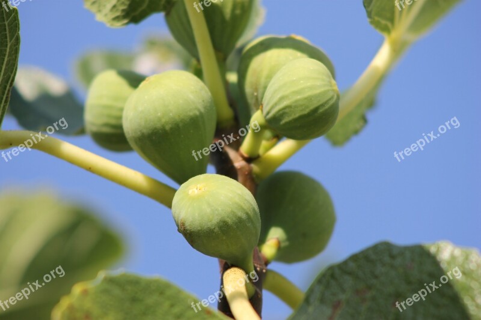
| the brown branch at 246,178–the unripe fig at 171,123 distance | 4 centimetres |
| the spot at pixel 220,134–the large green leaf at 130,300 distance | 12 centimetres |
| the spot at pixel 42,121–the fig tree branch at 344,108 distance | 18 centimetres |
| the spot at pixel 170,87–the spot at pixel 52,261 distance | 16 centimetres |
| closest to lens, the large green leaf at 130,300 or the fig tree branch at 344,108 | the large green leaf |
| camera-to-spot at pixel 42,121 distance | 52 centimetres |
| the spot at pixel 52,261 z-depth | 50 centimetres |
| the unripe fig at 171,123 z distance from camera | 38 centimetres |
